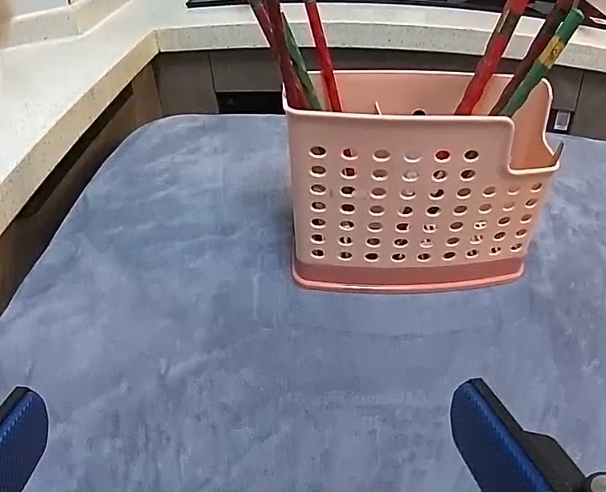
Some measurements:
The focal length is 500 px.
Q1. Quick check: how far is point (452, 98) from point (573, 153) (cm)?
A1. 27.5

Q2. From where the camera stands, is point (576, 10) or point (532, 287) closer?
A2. point (576, 10)

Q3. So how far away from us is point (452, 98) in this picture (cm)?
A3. 32.3

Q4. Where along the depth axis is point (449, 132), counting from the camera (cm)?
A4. 27.4

